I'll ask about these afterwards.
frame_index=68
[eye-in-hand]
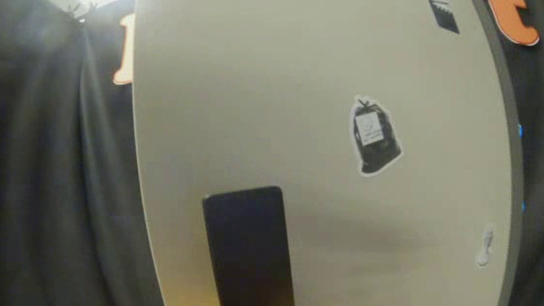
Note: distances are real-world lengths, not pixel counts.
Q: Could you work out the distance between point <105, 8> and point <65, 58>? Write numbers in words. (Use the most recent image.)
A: Two hundred fifty-five millimetres
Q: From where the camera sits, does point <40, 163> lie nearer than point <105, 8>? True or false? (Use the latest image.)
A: True
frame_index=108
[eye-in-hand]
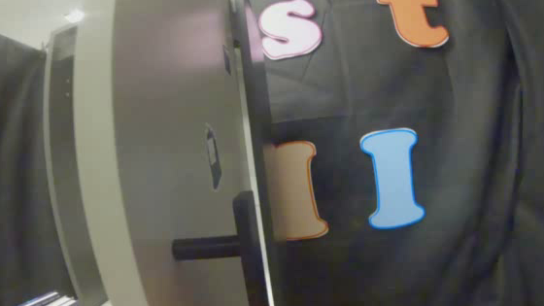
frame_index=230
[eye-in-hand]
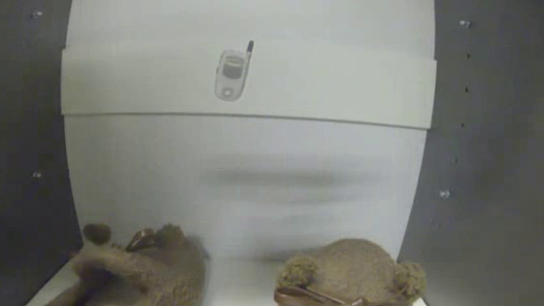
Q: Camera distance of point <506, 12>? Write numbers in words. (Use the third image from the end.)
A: Six hundred thirty millimetres
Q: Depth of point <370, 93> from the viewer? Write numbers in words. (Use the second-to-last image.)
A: Eight hundred twenty millimetres
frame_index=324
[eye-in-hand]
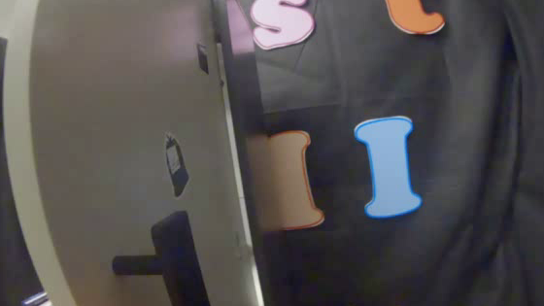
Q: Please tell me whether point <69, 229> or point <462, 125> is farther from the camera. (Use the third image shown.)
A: Point <69, 229>
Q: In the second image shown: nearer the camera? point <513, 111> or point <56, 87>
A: Point <56, 87>
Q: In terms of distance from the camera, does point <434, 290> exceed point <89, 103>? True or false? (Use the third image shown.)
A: False
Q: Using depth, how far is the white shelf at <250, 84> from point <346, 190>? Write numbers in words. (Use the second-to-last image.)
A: One hundred thirty-seven millimetres
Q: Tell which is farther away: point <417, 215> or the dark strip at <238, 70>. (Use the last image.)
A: Point <417, 215>
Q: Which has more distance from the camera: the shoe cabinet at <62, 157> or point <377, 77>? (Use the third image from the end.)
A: Point <377, 77>
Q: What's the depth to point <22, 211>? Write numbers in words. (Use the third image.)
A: One hundred ninety-seven millimetres
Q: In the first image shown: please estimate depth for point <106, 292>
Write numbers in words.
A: Seven hundred thirty-nine millimetres
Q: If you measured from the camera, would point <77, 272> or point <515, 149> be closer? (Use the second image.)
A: Point <77, 272>
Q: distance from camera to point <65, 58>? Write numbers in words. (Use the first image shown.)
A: Seven hundred eighty-five millimetres
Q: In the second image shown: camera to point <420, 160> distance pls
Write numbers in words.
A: Seven hundred seventy-nine millimetres
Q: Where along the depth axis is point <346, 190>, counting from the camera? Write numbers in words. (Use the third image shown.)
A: Two hundred eighty-five millimetres
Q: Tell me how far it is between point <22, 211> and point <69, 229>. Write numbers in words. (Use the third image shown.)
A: Eighty-two millimetres
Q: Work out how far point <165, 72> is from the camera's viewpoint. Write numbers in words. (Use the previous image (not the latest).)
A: Two hundred fifty-five millimetres
